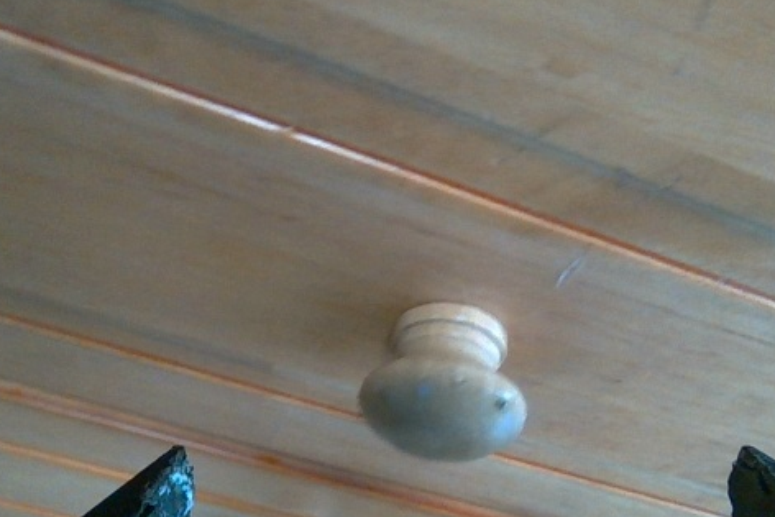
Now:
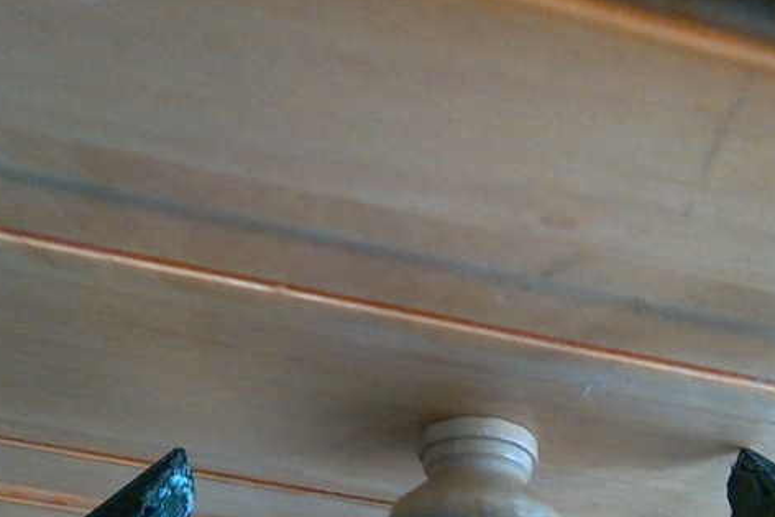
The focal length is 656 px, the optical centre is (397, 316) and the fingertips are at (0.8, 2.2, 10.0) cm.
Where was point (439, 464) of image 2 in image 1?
[413, 345]
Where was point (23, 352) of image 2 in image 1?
[16, 192]
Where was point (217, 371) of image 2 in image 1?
[208, 231]
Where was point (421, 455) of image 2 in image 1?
[394, 342]
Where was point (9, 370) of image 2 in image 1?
out of view
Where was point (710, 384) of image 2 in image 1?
[675, 279]
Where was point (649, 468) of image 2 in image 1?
[607, 380]
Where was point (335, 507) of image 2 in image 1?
[297, 416]
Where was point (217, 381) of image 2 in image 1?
[206, 243]
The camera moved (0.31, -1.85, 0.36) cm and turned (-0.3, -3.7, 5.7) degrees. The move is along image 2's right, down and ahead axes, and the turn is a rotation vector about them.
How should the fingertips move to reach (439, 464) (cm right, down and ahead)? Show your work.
Match in image 1: (413, 345)
Lens distortion: small
Corrected for the turn = (413, 345) rotated by (0.3, 3.7, -5.7) degrees = (458, 338)
Parallax in y = 338 - 464 = -126 px
Pixels from centre = 338 - 316 = 22 px
Depth = (focal length × move down - pixels from centre × move ahead) / parallax = (656 × (-1.85) - 22 × 0.36) / (-126) = (-1213.6 - 7.92) / (-126) = -1221.52 / (-126) = 9.7 cm
Right of the camera = (x - centre x) × depth / focal length = (439 - 397) × 9.7 / 656 = 0.6 cm
Down from the camera = (y - centre y) × depth / focal length = (464 - 316) × 9.7 / 656 = 2.2 cm
Offset = (right, down, depth) - fingertips = (0.6, 2.2, 9.7) - (0.8, 2.2, 10.0) = (-0.2, 0.0, -0.3) cm
Is that point where the fingertips would close? yes
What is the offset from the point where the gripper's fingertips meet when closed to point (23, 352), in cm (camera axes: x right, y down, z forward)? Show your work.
Match in image 1: (16, 192)
Lens distortion: small
Corrected for the turn = (16, 192) rotated by (0.3, 3.7, -5.7) degrees = (60, 228)
Parallax in y = 228 - 352 = -124 px
Pixels from centre = 228 - 316 = -88 px
Depth = (focal length × move down - pixels from centre × move ahead) / parallax = (656 × (-1.85) - (-88) × 0.36) / (-124) = (-1213.6 - (-31.68)) / (-124) = -1181.92 / (-124) = 9.5 cm
Right of the camera = (x - centre x) × depth / focal length = (23 - 397) × 9.5 / 656 = -5.4 cm
Down from the camera = (y - centre y) × depth / focal length = (352 - 316) × 9.5 / 656 = 0.5 cm
Offset = (right, down, depth) - fingertips = (-5.4, 0.5, 9.5) - (0.8, 2.2, 10.0) = (-6.2, -1.7, -0.5) cm
Is that point where the fingertips would close? no
